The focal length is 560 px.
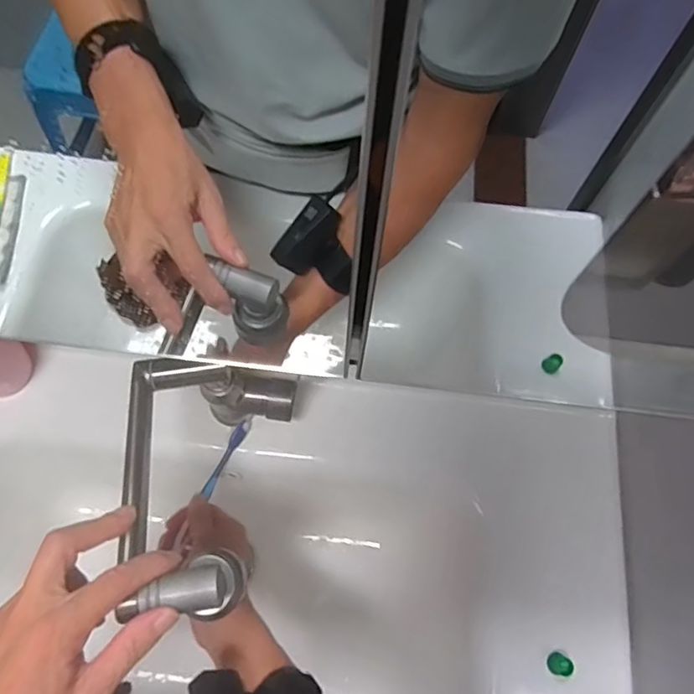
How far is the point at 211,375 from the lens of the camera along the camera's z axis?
0.47 m

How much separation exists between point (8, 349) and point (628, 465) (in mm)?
636

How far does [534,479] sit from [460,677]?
197 millimetres

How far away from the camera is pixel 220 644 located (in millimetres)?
446

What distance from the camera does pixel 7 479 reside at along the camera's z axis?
58.5 centimetres

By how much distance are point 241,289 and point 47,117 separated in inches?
39.25

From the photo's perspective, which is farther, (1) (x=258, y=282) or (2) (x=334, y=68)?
(2) (x=334, y=68)

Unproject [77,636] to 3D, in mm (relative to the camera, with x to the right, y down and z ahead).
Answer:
(-153, 164, 319)

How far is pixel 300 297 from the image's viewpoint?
21.34 inches

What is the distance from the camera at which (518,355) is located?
614 mm

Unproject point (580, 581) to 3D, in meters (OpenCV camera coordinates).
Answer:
(0.218, 0.218, 0.523)

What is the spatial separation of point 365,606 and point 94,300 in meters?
0.48

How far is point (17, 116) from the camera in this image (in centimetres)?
166.3

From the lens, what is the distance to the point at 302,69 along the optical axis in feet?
1.57

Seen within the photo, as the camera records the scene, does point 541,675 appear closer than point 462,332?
Yes

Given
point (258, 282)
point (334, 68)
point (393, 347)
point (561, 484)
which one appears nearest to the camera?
point (258, 282)

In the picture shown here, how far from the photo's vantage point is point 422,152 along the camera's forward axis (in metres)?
0.47

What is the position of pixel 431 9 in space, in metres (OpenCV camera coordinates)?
(0.059, -0.235, 0.390)

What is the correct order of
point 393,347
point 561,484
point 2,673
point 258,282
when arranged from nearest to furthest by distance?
point 2,673 < point 258,282 < point 561,484 < point 393,347

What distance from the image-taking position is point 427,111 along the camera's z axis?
47.2 centimetres

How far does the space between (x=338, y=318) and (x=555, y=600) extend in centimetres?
40.3

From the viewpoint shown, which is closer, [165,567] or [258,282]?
[165,567]

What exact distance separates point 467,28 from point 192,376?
0.34 m
